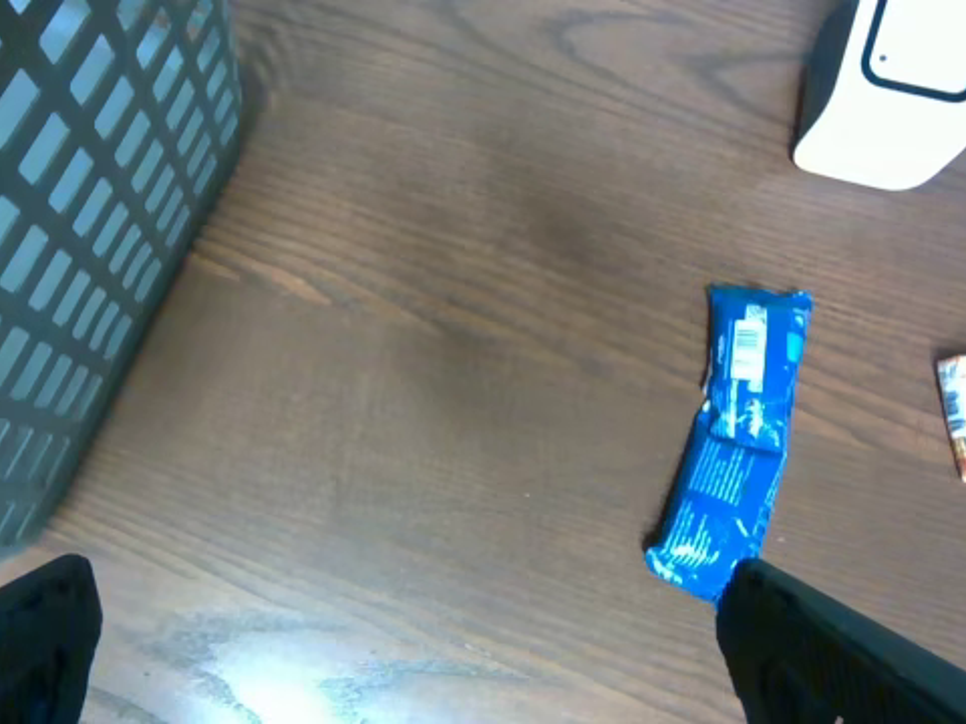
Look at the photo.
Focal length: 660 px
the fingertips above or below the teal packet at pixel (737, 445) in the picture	below
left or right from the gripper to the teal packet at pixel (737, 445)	right
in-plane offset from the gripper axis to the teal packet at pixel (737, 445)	19.2 cm right, then 13.6 cm down
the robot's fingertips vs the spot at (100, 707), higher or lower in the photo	higher
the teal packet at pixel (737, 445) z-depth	37.6 cm
